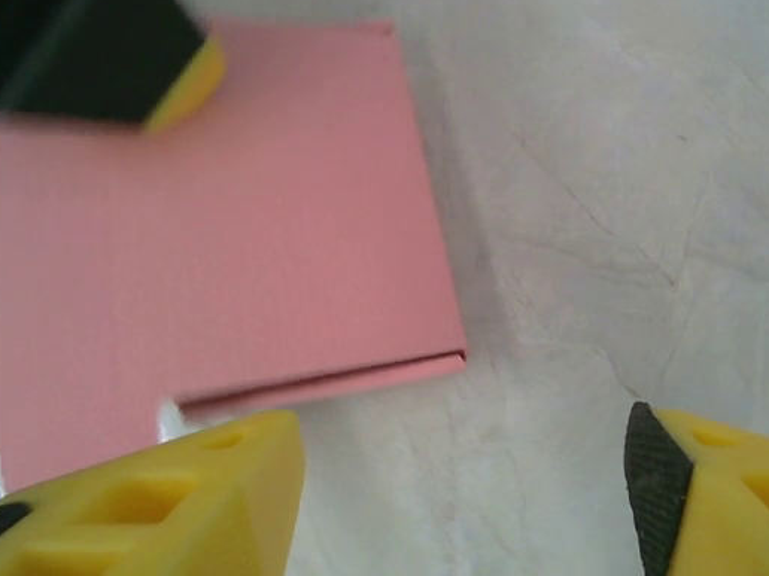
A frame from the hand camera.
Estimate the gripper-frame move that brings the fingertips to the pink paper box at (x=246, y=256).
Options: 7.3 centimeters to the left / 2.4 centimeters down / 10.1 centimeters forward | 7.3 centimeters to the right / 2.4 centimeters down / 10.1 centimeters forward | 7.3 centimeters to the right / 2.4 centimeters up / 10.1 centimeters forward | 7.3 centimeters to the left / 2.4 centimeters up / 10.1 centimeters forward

7.3 centimeters to the left / 2.4 centimeters down / 10.1 centimeters forward

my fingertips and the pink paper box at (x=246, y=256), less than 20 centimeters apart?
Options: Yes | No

Yes

